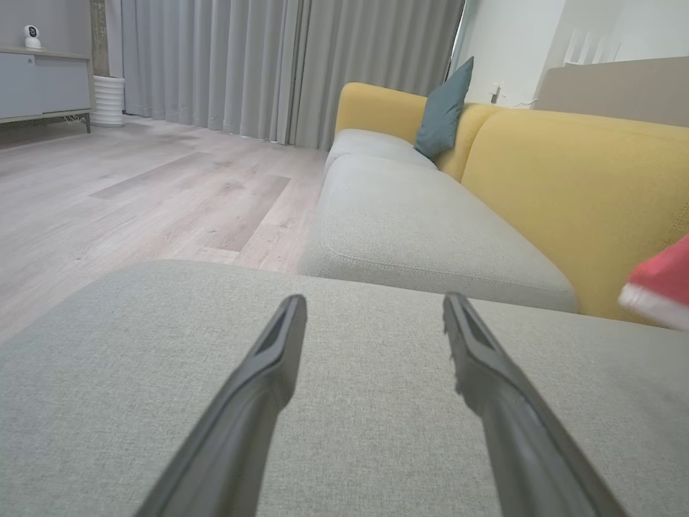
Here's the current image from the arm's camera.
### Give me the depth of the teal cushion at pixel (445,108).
about 1.79 m

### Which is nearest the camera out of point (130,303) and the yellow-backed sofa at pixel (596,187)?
point (130,303)

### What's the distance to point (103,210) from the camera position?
about 1.46 m

